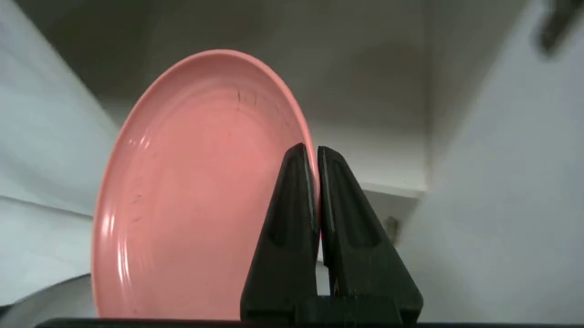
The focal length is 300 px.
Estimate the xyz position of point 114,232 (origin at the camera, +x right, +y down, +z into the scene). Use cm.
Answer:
(-11.1, 4.3, 18.9)

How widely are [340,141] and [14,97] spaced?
1.208ft

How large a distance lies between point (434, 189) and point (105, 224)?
27.6 cm

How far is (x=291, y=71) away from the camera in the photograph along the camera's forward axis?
0.462 meters

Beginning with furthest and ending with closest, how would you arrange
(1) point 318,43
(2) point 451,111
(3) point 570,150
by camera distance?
(1) point 318,43 → (2) point 451,111 → (3) point 570,150

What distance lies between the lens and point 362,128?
0.380 meters

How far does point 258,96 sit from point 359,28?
0.435m

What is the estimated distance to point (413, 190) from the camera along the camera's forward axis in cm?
32.6

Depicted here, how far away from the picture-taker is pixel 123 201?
0.193 metres

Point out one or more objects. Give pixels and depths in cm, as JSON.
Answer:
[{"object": "plate", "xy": [202, 182], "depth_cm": 16.5}]

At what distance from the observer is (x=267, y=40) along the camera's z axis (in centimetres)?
50.1

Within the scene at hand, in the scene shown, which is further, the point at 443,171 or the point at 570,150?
the point at 443,171

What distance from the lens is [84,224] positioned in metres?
0.796

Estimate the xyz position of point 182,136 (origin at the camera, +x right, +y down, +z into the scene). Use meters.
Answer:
(-0.064, -0.017, 0.178)

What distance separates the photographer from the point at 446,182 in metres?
0.257

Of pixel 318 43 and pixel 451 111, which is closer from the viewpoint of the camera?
pixel 451 111

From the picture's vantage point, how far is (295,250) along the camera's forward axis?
77 mm

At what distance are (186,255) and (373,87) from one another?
0.350m
